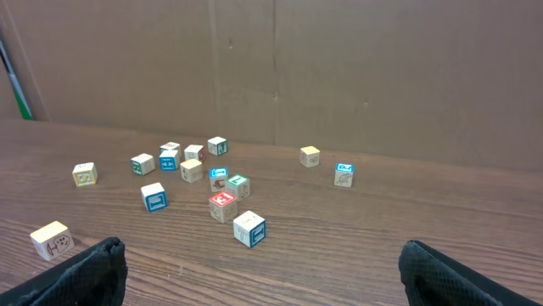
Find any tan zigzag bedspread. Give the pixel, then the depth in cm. I don't see the tan zigzag bedspread anywhere in the frame.
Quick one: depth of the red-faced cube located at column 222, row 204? I'd estimate 39.0 cm.
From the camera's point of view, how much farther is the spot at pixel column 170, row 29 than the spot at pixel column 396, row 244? 27.0 cm behind.
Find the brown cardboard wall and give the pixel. column 271, row 69
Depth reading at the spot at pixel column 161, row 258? Depth: 33.8 cm.
